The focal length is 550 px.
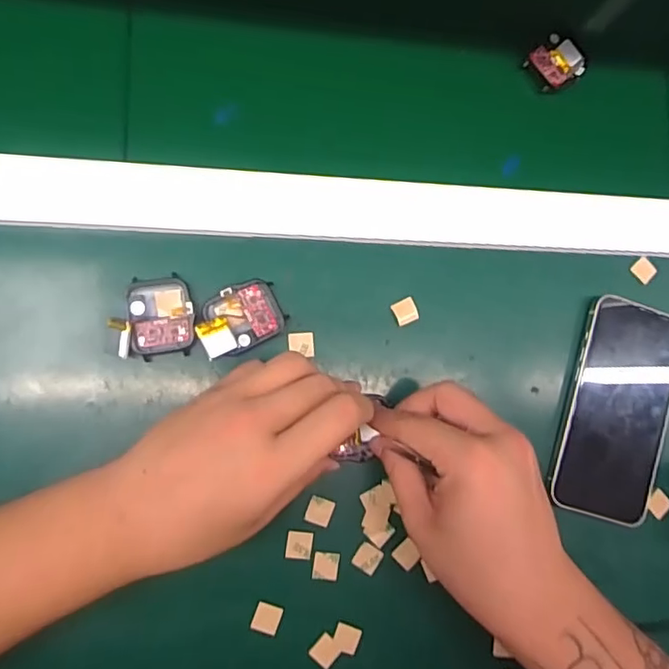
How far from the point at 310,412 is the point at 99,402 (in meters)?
0.13

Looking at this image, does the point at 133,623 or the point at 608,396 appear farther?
the point at 608,396

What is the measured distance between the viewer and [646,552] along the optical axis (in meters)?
0.38

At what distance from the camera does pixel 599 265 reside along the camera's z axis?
385 millimetres

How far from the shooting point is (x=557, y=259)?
37.8cm

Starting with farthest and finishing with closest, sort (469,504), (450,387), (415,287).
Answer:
1. (415,287)
2. (450,387)
3. (469,504)

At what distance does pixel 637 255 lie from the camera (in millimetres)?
389

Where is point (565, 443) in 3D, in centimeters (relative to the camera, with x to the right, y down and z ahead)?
(15.2, 7.2, 36.1)

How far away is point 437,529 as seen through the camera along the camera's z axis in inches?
10.80

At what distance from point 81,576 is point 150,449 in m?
0.07

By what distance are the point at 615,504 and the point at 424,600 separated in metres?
0.14

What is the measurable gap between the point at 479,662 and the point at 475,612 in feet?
0.34

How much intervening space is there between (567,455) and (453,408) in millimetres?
110

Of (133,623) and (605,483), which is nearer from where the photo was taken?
(133,623)

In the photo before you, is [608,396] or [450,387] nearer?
[450,387]

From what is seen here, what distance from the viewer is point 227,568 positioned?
323mm

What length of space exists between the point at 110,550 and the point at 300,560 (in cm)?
11.9

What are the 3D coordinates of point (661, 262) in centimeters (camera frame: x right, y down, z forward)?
(23.3, -5.2, 39.1)

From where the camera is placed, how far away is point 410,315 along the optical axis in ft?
1.16

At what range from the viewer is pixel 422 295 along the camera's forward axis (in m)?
0.36

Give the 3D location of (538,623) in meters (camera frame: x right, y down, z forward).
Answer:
(0.099, 0.141, 0.267)

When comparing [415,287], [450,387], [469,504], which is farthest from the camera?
[415,287]

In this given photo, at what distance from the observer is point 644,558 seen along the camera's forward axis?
375mm
